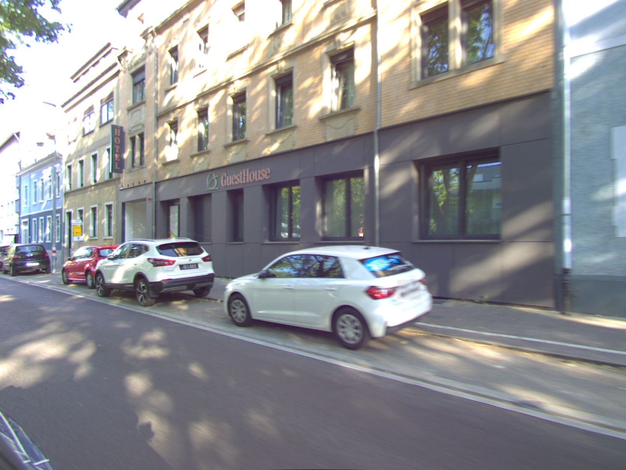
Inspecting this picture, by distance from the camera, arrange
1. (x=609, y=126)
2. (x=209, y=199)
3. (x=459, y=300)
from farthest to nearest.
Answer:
(x=209, y=199) > (x=459, y=300) > (x=609, y=126)

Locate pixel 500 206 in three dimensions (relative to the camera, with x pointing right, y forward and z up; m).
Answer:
(4.39, 9.05, 0.64)

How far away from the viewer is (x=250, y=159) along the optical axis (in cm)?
1385

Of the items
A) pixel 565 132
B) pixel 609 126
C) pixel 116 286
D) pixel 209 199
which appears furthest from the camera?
pixel 209 199

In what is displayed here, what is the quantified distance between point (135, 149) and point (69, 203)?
10.8m

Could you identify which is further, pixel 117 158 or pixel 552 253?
pixel 117 158

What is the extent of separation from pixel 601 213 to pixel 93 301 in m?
12.0

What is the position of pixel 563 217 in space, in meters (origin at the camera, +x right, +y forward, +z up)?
(4.93, 7.59, 0.33)

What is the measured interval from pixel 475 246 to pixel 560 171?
7.07 feet

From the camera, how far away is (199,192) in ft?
53.5

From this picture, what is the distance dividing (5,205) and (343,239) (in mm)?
47144

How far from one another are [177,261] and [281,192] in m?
5.48

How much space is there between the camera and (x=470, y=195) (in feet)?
31.1

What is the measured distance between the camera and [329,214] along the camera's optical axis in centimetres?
1233

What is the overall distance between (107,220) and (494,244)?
73.5 ft

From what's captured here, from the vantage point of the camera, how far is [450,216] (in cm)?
988

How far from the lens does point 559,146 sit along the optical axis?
7.64 metres

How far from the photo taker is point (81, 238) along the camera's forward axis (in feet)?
83.4

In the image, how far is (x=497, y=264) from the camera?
27.0 feet

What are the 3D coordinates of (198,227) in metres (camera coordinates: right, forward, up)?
(-4.99, 17.13, 0.32)

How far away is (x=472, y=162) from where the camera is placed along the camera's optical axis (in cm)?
940

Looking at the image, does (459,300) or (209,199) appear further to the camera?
(209,199)

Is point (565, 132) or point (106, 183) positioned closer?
point (565, 132)
